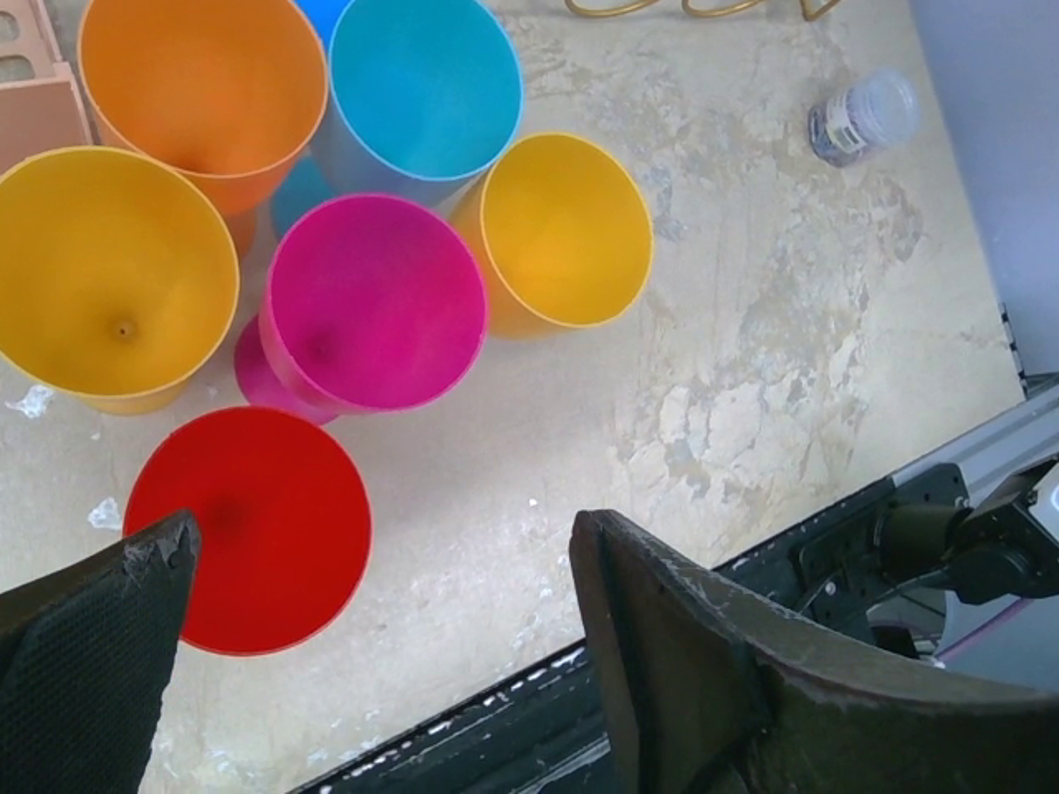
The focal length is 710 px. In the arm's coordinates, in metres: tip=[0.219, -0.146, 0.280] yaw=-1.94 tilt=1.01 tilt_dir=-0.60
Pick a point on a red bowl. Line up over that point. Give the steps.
Red bowl: pixel (273, 583)
Spot straight below the gripper: (285, 511)
Error right in the image ~ -0.006 m
Error up in the image ~ -0.027 m
Image right, in the arm's axes = (cos(yaw), sin(yaw)) = (cos(-1.94), sin(-1.94)) = (-0.361, -0.933)
Image up, in the arm's axes = (-sin(yaw), cos(yaw)) = (0.933, -0.361)
Move = error right * image right + error up * image up = -0.006 * (-0.361, -0.933) + (-0.027) * (0.933, -0.361) = (-0.023, 0.015) m
Target = tip + move = (0.219, -0.146) + (-0.023, 0.015) = (0.196, -0.131) m
Length of the move = sqrt((-0.023)**2 + 0.015**2) = 0.027 m
Already lined up (within 0.02 m)? 0.027 >= 0.02, so no
